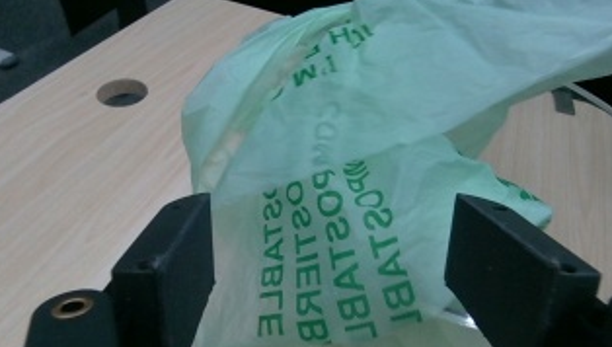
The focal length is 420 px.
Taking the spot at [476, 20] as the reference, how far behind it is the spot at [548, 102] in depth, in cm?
32.6cm
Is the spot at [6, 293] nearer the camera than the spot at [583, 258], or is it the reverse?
the spot at [6, 293]
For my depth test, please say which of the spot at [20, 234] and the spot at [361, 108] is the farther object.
the spot at [20, 234]
